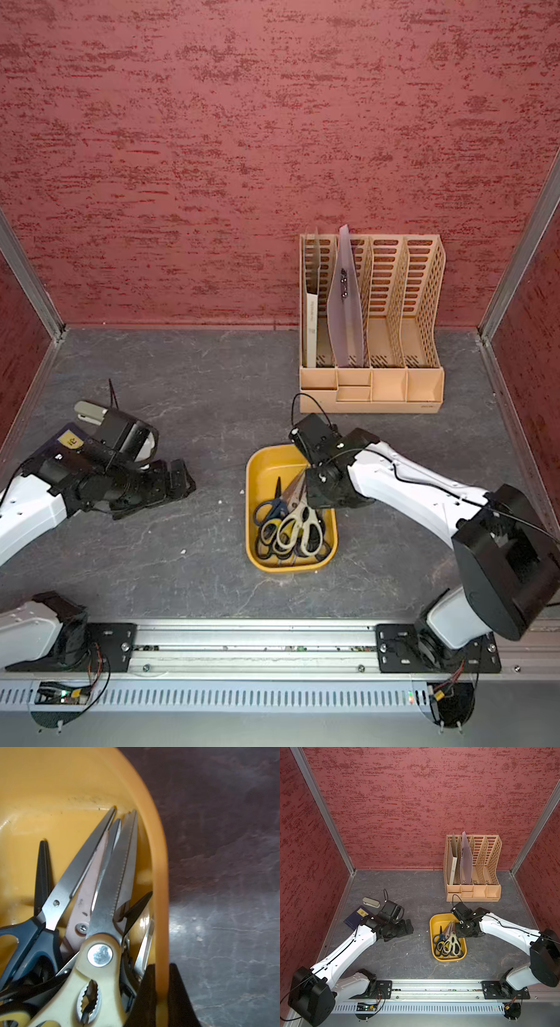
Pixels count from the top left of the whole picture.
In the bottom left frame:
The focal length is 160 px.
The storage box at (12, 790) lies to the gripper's left.
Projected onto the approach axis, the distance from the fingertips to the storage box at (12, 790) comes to 7.2 centimeters.
